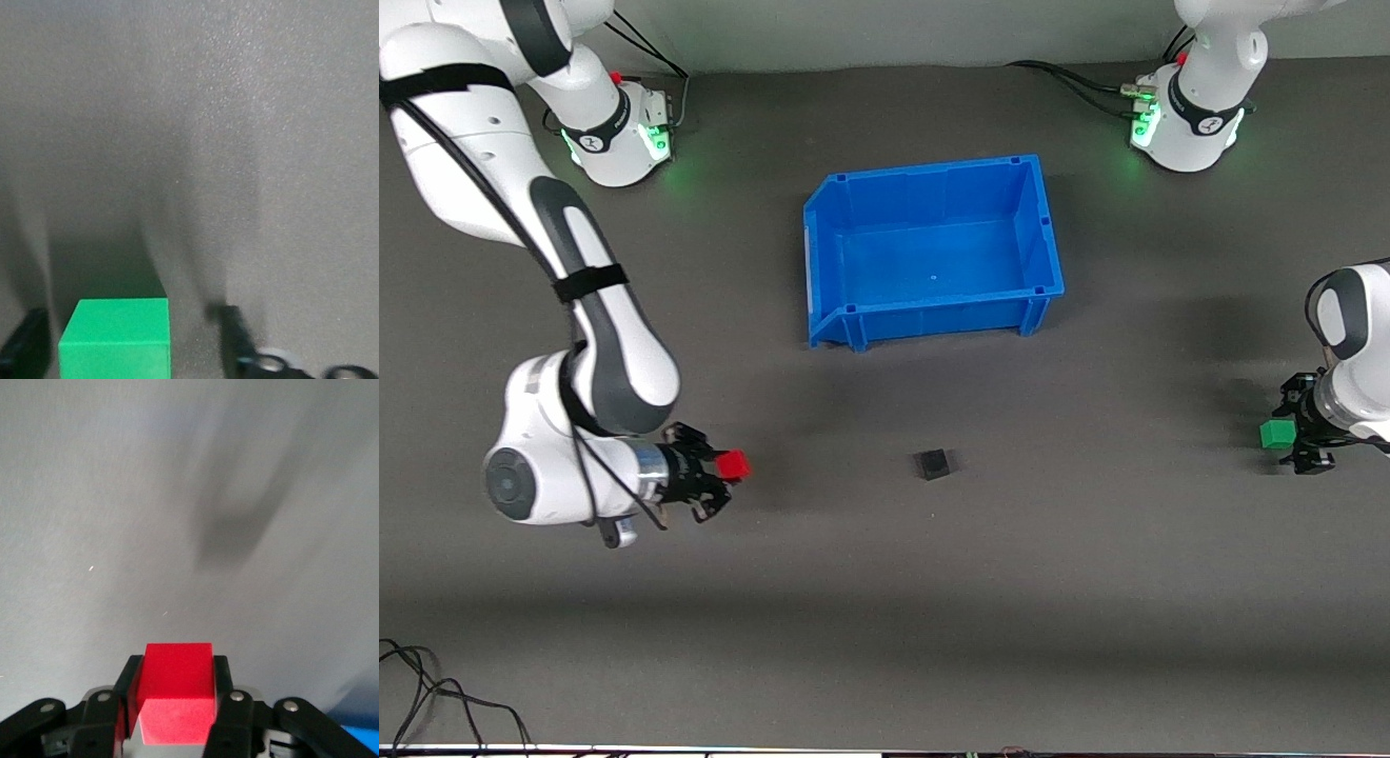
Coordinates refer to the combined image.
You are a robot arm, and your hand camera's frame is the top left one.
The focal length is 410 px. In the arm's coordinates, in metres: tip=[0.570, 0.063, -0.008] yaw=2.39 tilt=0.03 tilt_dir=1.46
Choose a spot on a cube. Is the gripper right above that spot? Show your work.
Cube: at (117, 374)
Going straight down, the gripper lands at: (135, 343)
Offset right in the picture ≈ -0.003 m
Offset up in the picture ≈ 0.011 m, after correcting for the viewing angle (in raw pixels, the point is below the landing spot)
Picture right, in the arm's axes = (cos(yaw), sin(yaw)) = (cos(2.39), sin(2.39)) = (-0.731, 0.683)
Picture up, in the arm's axes = (-sin(yaw), cos(yaw)) = (-0.683, -0.731)
Move = offset right × picture right + offset up × picture up = -0.003 × (-0.731, 0.683) + 0.011 × (-0.683, -0.731) = (-0.005, -0.010) m
Goal = tip + move = (0.570, 0.063) + (-0.005, -0.010) = (0.565, 0.053) m
Distance to move = √((-0.005)² + (-0.010)²) = 0.011 m
Lined up (within 0.02 m)? 0.011 < 0.02, so yes
